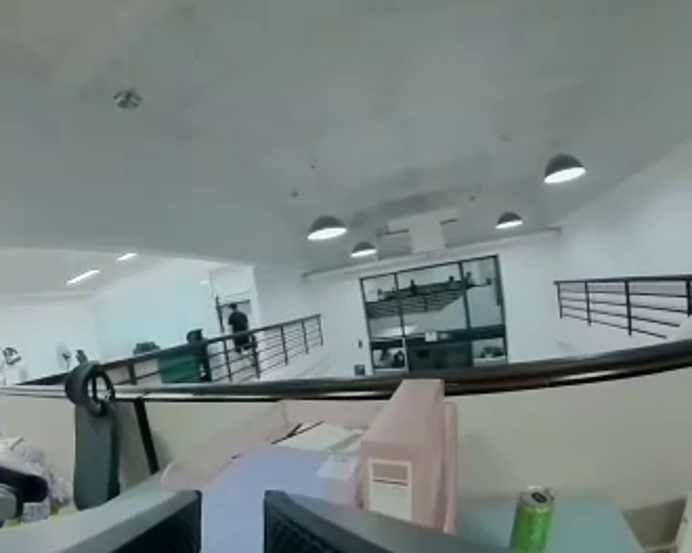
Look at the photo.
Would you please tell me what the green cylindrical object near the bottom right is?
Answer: A drink can
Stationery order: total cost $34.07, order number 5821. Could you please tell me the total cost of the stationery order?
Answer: The total cost of the stationery order is $34.07.
Which one is more in the foreground, the organizer at <403, 455> or the spot at <307, 480>?
Answer: The organizer at <403, 455>.
How far away does the spot at <158, 361> sit from the point where this was shot?
Answer: 9.6 ft from the camera.
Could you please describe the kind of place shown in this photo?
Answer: It is a bright indoor space, apparently an office, with white walls and dark railings.
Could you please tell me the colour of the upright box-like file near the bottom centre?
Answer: The upright box-like file is pink.
how far away is the organizer at <403, 455> from the spot at <344, 76>
Answer: Just about 12.5 ft.
